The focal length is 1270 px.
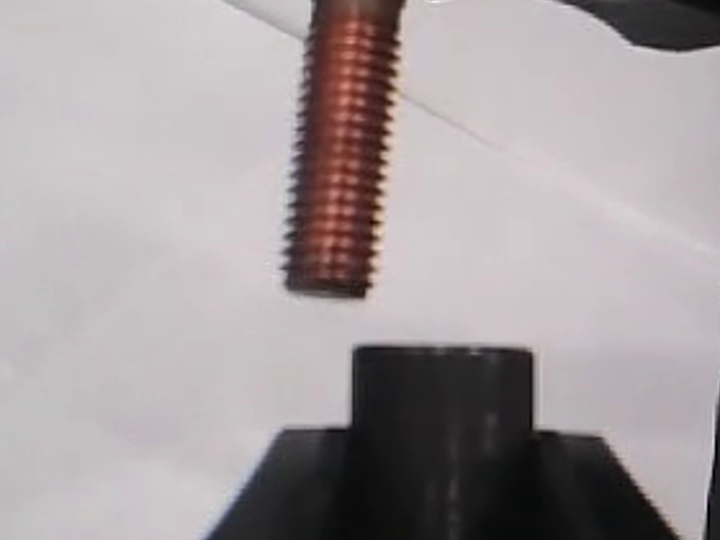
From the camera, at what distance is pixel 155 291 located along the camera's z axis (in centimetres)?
56.7

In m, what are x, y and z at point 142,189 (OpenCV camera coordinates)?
(-0.104, -0.039, 0.617)

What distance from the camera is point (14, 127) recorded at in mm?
620

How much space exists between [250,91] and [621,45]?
210 millimetres

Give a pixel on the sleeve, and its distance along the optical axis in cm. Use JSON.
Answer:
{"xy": [443, 423], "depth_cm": 10.9}

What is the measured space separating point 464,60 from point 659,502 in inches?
11.36

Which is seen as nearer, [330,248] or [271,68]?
[330,248]

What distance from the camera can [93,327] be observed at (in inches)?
21.17

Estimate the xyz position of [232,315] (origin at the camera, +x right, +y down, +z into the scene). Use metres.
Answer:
(-0.056, 0.020, 0.572)

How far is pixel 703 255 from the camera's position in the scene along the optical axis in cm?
74.7

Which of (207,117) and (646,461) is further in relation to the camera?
(207,117)

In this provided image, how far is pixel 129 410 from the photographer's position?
1.677 ft

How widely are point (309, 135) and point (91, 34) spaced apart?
619 mm

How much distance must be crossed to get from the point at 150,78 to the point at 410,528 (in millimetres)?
609

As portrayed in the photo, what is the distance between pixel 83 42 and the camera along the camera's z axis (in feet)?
2.277

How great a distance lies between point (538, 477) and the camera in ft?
0.357

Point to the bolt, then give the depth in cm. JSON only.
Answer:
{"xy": [340, 60], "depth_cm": 11.4}

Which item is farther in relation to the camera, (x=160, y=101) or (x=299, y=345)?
(x=160, y=101)

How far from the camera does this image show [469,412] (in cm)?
10.9
